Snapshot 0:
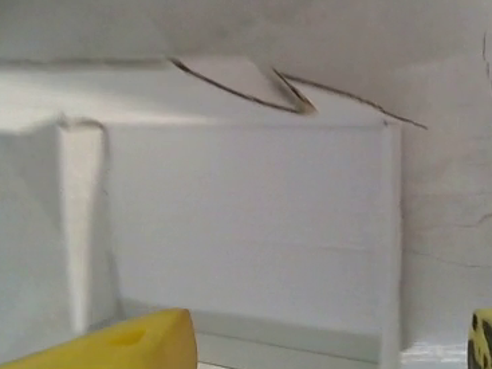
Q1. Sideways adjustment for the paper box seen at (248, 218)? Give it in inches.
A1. 1.8 in to the left

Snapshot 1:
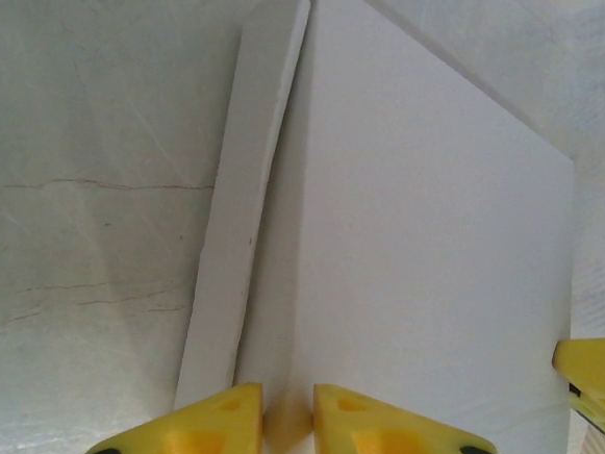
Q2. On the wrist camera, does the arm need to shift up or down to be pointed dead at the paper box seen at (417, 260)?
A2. up

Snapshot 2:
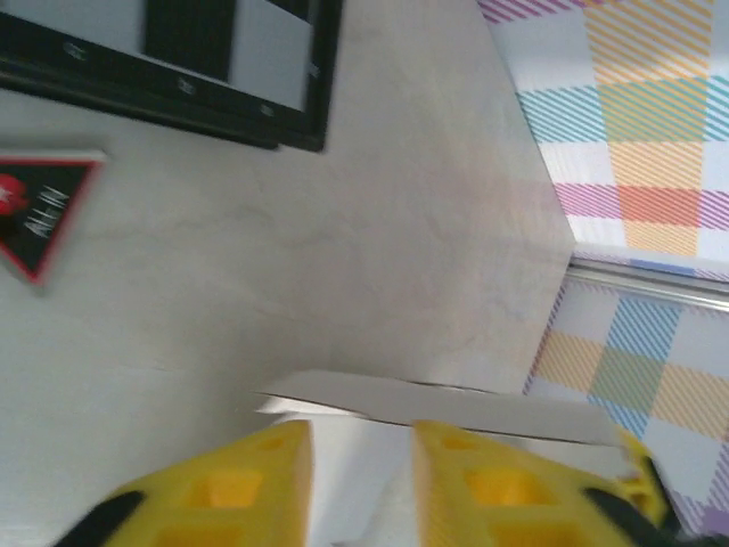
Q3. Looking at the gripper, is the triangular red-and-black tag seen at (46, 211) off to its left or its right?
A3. left

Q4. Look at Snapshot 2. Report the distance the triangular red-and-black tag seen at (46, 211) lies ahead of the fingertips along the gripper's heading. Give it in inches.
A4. 4.2 in

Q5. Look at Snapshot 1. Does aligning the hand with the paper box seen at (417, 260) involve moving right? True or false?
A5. true

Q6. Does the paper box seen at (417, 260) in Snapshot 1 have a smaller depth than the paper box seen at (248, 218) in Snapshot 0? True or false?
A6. true

